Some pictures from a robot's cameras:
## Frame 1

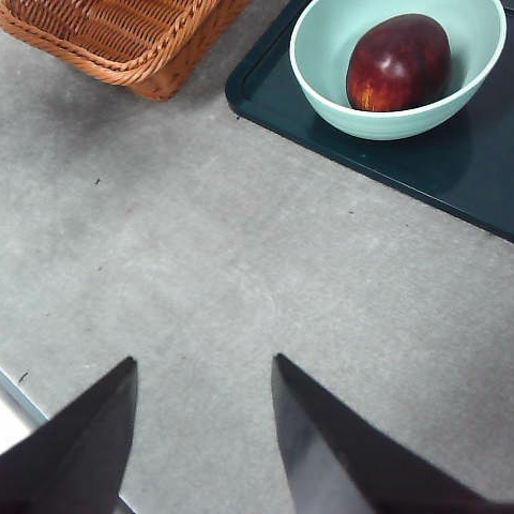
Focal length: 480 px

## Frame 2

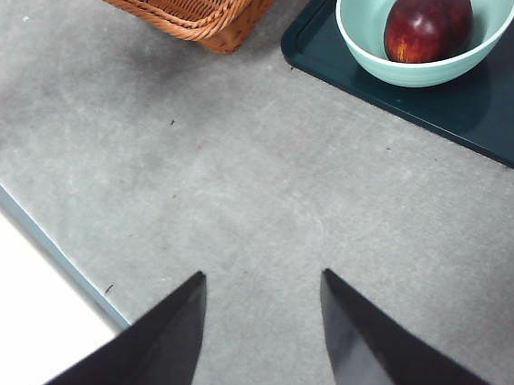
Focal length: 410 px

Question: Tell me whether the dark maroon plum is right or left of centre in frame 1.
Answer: right

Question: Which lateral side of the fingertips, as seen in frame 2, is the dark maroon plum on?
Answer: right

